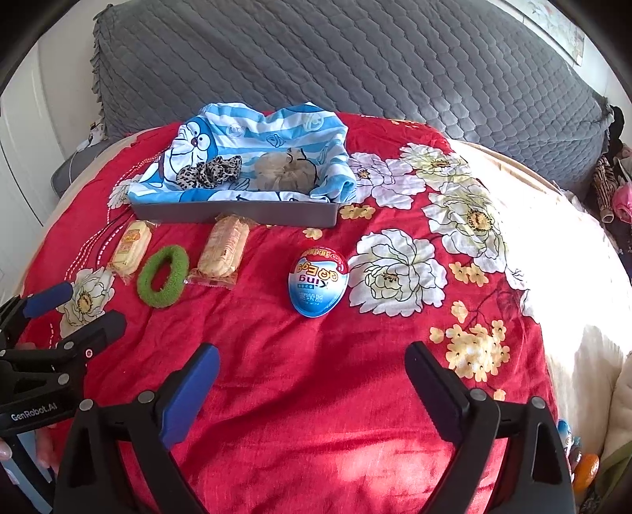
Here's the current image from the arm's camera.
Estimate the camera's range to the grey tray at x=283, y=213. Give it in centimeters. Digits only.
27.1

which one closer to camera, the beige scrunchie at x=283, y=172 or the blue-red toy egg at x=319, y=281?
blue-red toy egg

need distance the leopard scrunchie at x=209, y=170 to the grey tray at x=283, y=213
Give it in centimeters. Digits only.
15.3

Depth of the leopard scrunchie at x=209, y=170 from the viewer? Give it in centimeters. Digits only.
31.3

